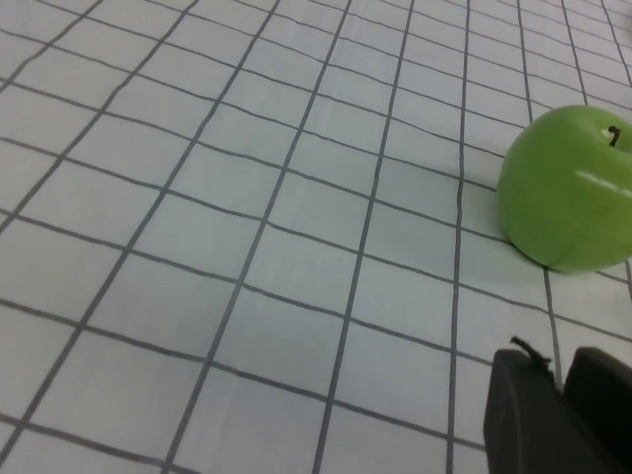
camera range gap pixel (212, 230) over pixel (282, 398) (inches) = 1.8
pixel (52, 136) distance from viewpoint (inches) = 11.2
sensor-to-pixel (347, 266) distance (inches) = 10.9
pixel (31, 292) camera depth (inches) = 9.0
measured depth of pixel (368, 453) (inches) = 8.6
